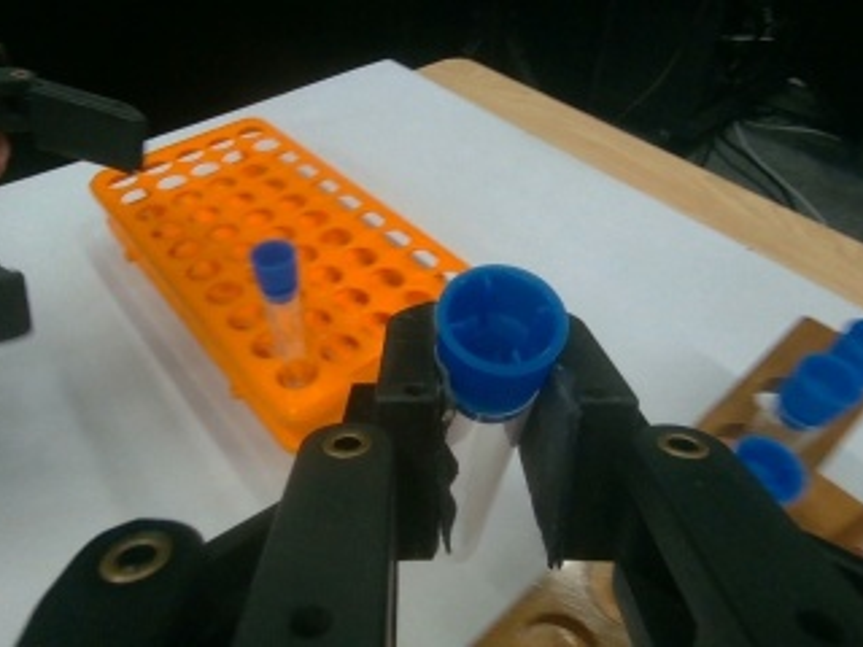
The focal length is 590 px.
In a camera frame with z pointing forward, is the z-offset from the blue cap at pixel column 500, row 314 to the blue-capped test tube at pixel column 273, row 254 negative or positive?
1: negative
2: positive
2
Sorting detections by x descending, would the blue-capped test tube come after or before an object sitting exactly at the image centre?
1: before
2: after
2
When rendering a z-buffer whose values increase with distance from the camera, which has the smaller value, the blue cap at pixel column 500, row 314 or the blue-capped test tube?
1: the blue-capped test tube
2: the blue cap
2
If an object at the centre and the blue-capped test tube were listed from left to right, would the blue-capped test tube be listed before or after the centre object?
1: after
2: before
2
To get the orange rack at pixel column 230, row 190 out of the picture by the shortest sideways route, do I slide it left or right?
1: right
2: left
2
